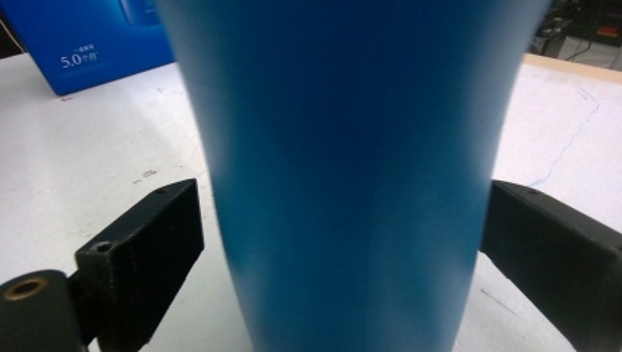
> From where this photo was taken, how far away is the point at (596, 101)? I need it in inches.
9.9 in
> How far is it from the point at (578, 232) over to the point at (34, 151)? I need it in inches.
13.1 in
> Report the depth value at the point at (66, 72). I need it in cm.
32.1 cm
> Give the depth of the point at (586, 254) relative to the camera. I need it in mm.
65 mm
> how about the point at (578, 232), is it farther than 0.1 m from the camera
No
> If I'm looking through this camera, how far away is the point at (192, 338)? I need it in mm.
131 mm
